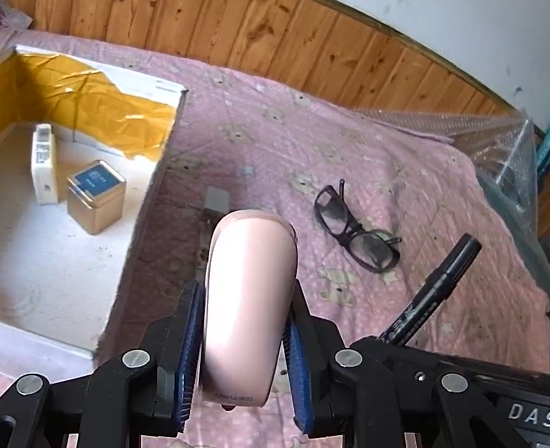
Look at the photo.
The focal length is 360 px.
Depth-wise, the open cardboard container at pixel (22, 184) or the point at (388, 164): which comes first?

The open cardboard container at pixel (22, 184) is closer.

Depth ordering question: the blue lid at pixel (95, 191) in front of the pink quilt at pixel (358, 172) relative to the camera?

Yes.

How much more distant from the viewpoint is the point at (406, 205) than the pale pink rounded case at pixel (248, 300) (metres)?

by 0.536m

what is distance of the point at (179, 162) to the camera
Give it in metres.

0.459m.

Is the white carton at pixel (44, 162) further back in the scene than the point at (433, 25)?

No.

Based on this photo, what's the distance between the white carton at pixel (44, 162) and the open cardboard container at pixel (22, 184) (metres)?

It comes to 0.065m.

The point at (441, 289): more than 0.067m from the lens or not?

Yes.

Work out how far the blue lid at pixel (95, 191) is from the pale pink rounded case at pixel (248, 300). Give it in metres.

Roughly 0.272m.

